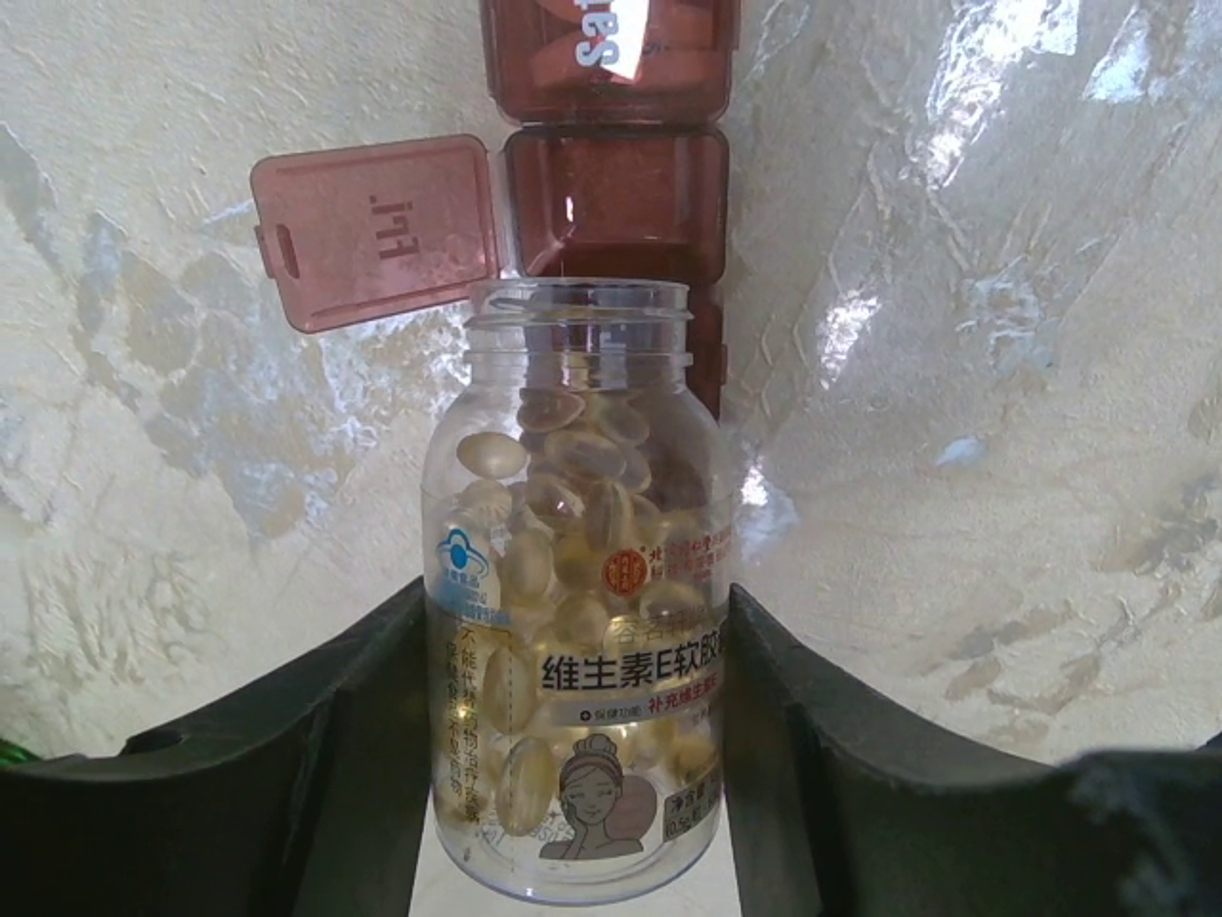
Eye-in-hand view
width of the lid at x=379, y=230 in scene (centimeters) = 2.7
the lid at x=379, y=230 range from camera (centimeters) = 12.2
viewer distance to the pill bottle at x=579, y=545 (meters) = 0.105
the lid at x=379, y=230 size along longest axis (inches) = 1.5
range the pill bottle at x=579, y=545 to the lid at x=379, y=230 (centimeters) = 6.3
